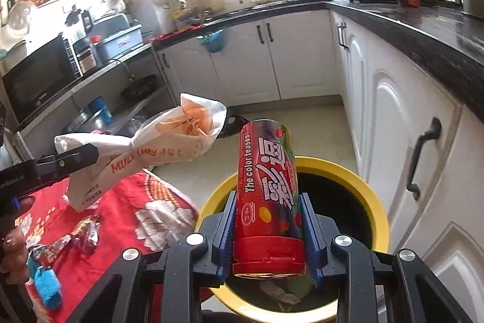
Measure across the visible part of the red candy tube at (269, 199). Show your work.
Real size ≈ 3.0 cm
Opposite edges: (237, 199), (298, 199)
Size in pixels = 298 - 237 = 61 px
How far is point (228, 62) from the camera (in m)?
1.40
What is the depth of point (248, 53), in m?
1.34
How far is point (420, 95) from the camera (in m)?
0.22
